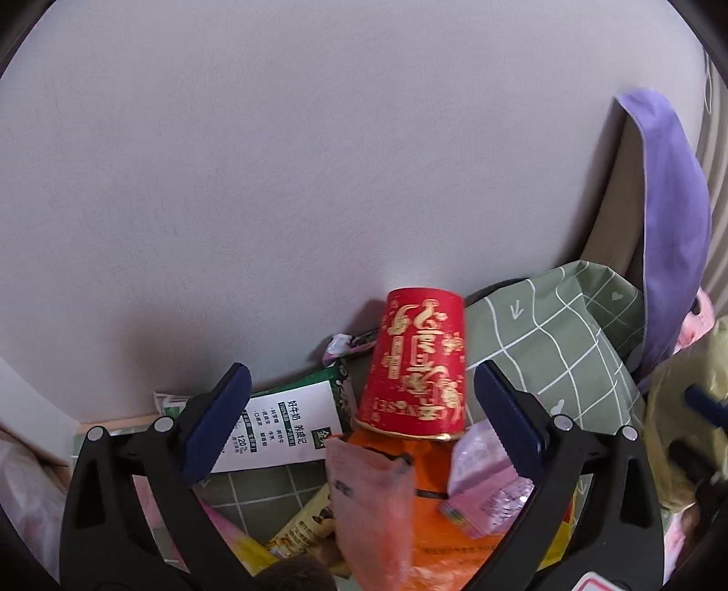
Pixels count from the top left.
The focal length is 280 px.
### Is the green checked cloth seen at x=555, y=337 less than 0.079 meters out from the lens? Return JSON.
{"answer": false}

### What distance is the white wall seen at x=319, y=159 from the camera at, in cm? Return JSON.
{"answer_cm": 10}

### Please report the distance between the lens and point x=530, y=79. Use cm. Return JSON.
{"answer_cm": 10}

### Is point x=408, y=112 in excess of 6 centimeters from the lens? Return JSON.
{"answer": true}

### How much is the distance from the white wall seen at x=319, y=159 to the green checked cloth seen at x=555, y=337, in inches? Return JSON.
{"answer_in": 8}

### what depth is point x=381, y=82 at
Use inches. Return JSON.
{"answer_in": 3}

